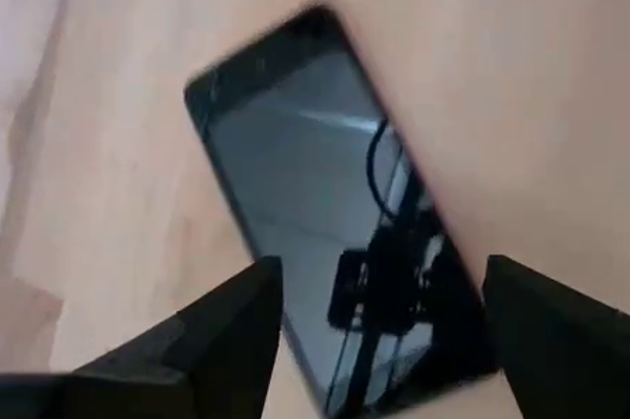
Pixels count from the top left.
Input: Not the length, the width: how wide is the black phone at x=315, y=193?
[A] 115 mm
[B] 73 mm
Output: [B] 73 mm
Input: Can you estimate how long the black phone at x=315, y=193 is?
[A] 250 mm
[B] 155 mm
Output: [B] 155 mm
